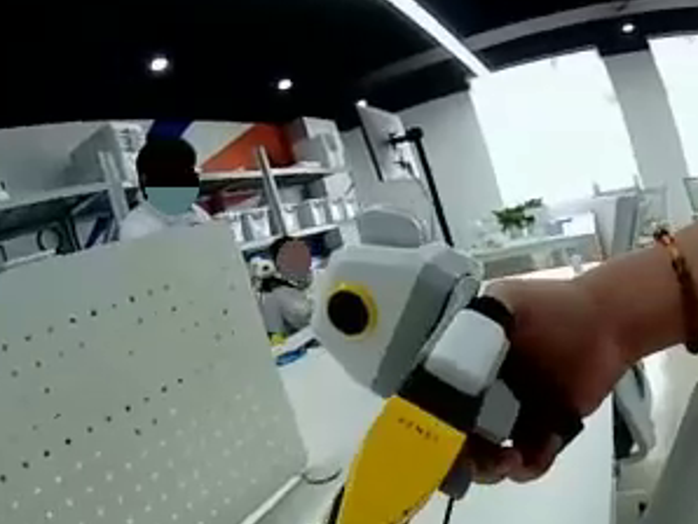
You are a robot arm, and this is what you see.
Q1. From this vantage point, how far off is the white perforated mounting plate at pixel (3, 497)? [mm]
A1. 308 mm.

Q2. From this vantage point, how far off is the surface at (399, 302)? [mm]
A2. 225 mm.

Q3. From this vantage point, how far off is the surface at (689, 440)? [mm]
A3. 259 mm.

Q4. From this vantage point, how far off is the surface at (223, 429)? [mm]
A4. 550 mm.

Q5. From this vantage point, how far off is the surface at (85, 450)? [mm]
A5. 392 mm.

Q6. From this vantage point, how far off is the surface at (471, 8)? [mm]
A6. 4304 mm.

